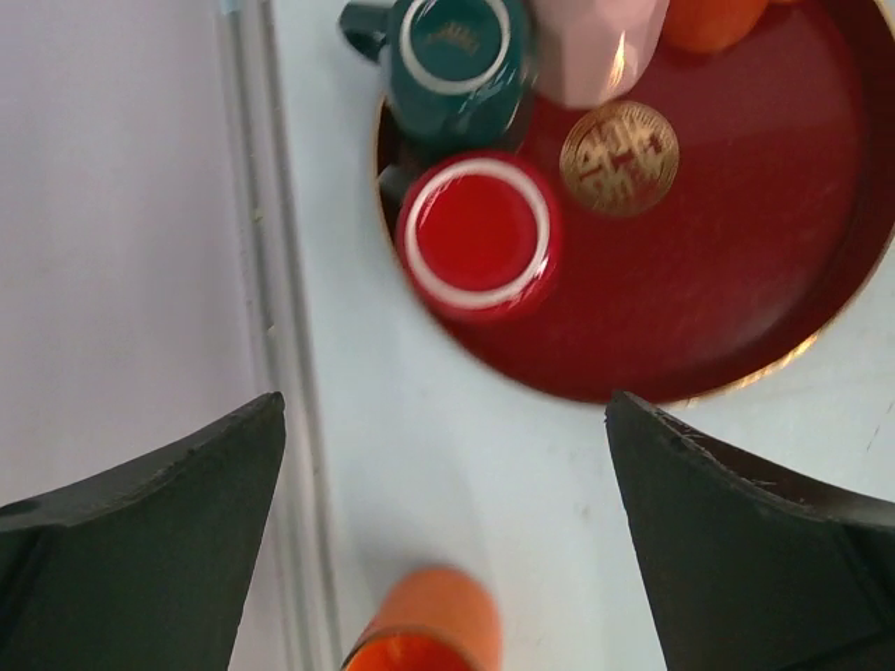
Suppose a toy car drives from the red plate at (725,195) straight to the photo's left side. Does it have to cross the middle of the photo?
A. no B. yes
B.
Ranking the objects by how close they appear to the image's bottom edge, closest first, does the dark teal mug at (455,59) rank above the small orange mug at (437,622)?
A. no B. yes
A.
